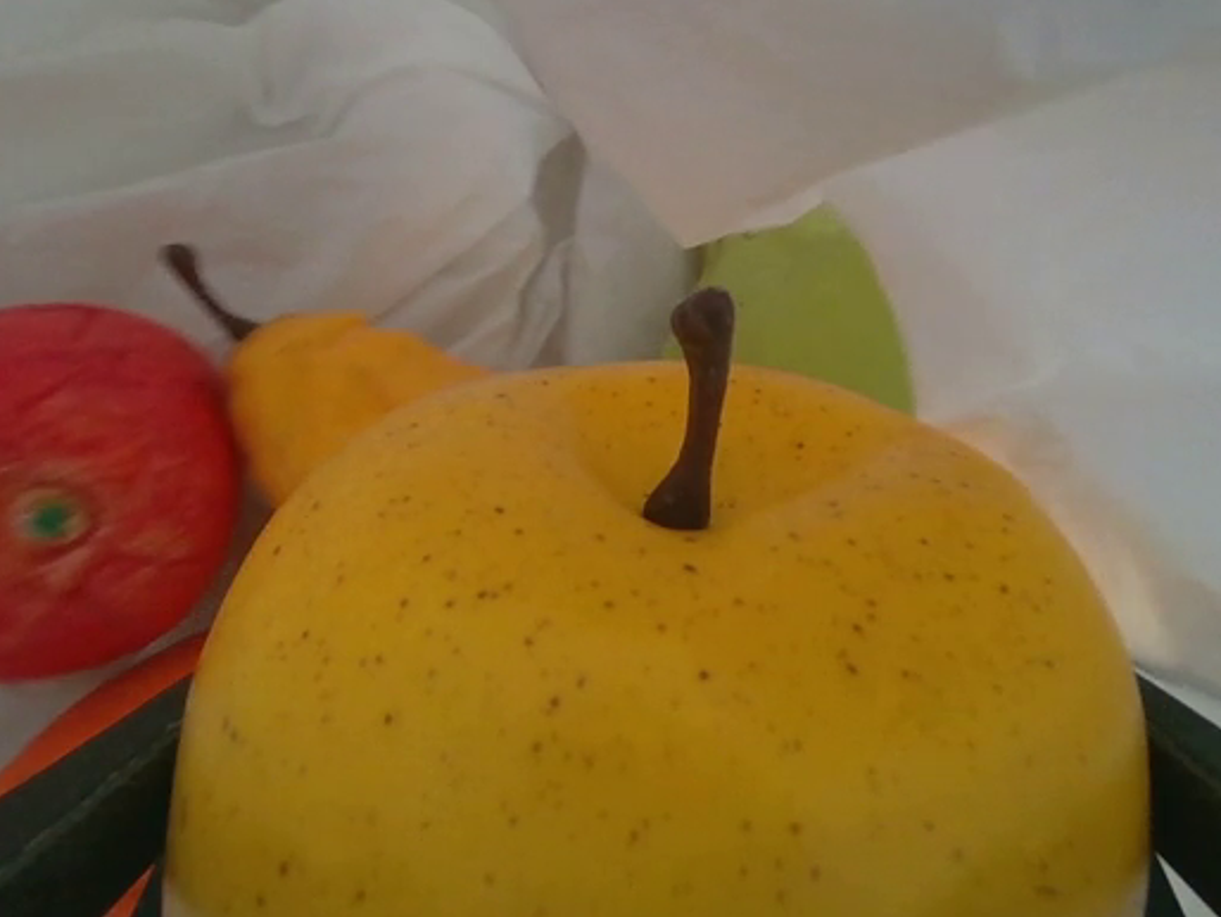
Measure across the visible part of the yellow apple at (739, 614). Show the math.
Real span ≈ 7.6 cm
Opposite edges: (219, 614), (1108, 614)
Apparent span = 1108 − 219 = 889 px
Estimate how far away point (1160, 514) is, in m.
0.269
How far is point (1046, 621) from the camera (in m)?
0.076
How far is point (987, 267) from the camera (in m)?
0.272
